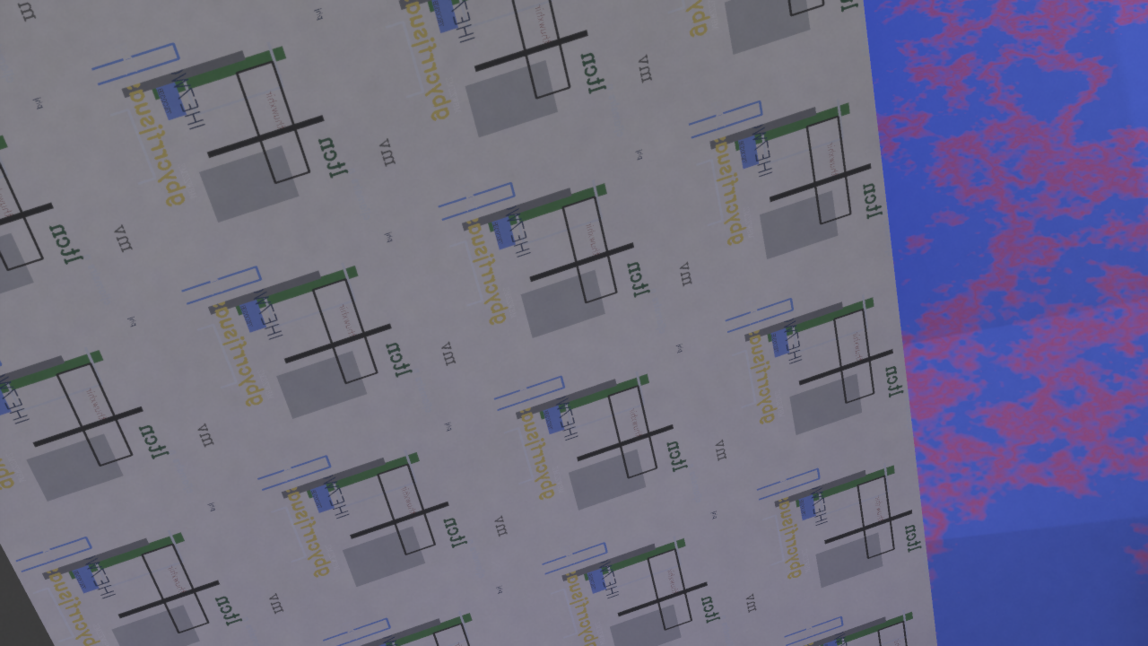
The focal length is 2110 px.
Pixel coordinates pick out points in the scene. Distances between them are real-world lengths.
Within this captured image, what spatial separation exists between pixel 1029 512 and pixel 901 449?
0.365 ft

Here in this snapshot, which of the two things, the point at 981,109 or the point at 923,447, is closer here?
the point at 923,447

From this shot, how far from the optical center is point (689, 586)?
1.665ft

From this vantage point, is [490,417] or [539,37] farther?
[490,417]

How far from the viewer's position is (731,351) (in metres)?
0.466

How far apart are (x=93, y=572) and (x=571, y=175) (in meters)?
0.135

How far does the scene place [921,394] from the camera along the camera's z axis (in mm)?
640

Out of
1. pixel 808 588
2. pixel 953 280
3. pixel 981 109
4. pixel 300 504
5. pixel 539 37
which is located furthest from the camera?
pixel 981 109

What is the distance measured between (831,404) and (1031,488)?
0.141 meters

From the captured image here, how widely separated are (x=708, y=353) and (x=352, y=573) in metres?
0.094

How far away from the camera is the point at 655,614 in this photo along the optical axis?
51.0cm

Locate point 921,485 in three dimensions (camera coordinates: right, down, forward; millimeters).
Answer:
(101, 47, 611)

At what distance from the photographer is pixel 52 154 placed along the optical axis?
1.277 ft

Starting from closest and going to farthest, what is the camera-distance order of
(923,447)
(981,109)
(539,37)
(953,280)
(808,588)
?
(539,37)
(808,588)
(923,447)
(953,280)
(981,109)

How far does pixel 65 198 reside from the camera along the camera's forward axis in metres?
0.396

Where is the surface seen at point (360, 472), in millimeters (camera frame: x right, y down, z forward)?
(-46, 32, 457)

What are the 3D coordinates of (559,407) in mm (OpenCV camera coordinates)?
(-3, 19, 461)

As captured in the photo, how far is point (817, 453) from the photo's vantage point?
493 mm

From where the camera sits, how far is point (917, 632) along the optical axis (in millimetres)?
542

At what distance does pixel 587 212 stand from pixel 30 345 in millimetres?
114

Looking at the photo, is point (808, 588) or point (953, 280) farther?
point (953, 280)

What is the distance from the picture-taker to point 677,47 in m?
0.414

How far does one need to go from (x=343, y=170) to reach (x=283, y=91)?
0.072ft
